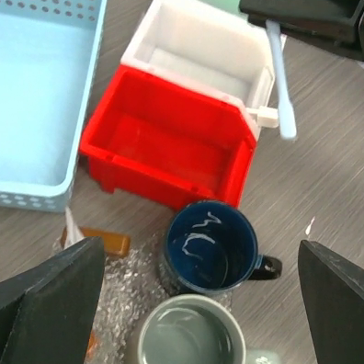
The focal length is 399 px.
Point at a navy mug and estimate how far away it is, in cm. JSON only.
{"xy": [213, 245], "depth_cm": 43.5}
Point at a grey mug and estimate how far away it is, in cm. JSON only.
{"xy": [184, 351], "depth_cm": 40.4}
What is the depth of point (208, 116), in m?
0.461
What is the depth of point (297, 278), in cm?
46.7
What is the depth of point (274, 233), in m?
0.482
